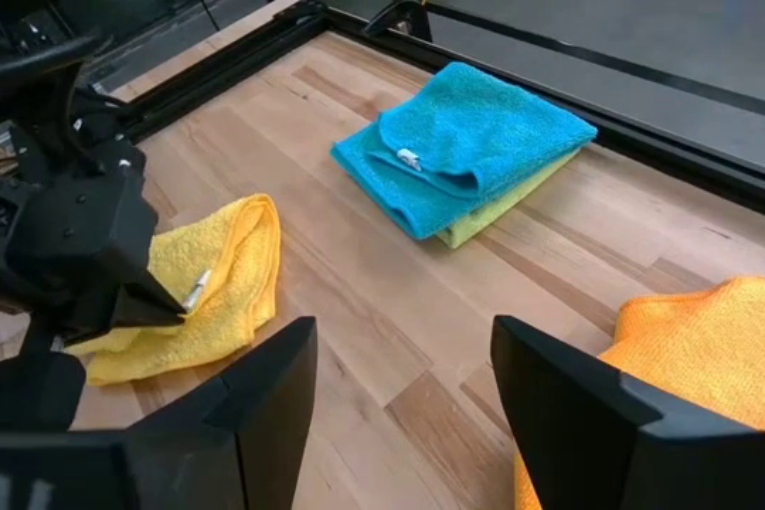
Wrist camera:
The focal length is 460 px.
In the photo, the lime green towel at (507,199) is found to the right of the gripper.
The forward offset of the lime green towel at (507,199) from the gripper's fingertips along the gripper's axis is 10.0 inches.
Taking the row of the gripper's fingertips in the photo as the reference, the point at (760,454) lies below it.
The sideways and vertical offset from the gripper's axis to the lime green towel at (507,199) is 3.8 inches to the right and 1.1 inches down.
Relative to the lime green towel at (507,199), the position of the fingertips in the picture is lower.
